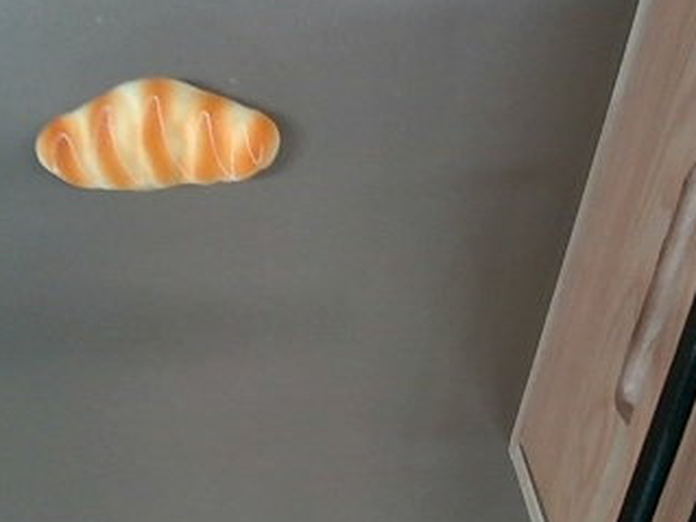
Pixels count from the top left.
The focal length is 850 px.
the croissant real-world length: 5 inches
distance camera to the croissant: 19 inches
